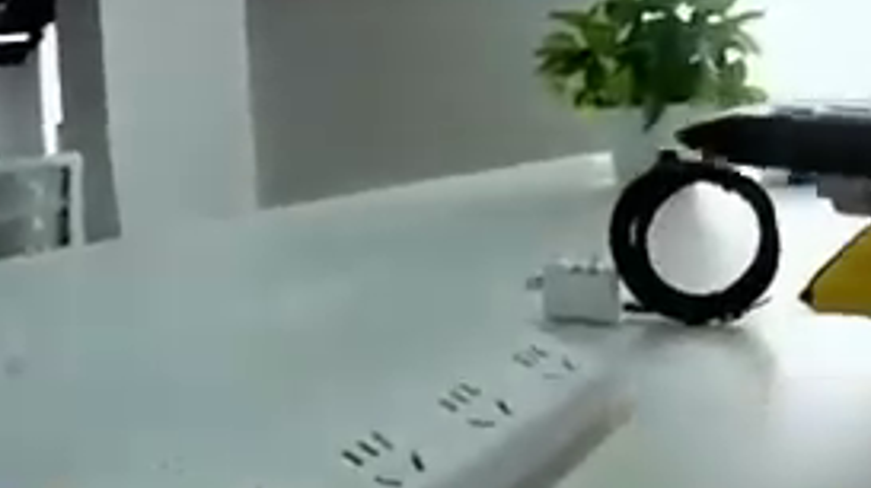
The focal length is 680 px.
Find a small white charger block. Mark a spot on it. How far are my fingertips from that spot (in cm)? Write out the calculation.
Where the fingertips would meet: pixel (400, 470), depth: about 12.4 cm
Small white charger block: pixel (579, 288), depth: about 38.5 cm
Forward = object depth - fingertip depth = 38.5 - 12.4 = 26.1 cm
Right of the fingertips: about 9.9 cm
Down from the fingertips: about -0.5 cm
Total distance = sqrt(forward^2 + right^2 + down^2) = sqrt(26.1^2 + 9.9^2 + (-0.5)^2) = 27.9 cm
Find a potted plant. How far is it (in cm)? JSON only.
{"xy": [655, 49], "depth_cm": 88.1}
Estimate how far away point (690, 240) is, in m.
0.567
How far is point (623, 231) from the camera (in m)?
0.363
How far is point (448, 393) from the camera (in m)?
0.236
